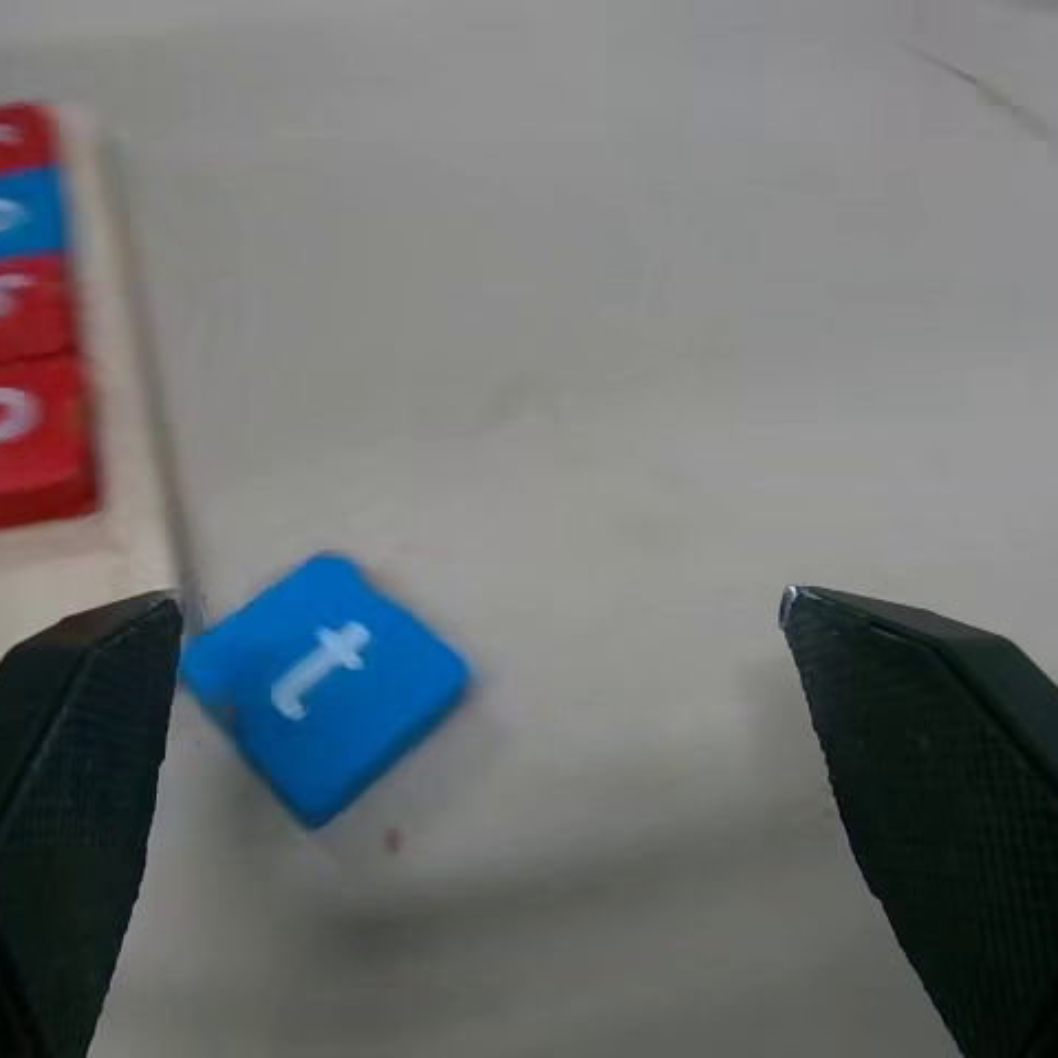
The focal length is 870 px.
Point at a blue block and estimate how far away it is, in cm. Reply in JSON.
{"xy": [320, 677], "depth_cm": 11.7}
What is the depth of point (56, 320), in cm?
15.9
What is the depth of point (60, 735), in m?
0.07
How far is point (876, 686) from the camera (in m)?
0.08
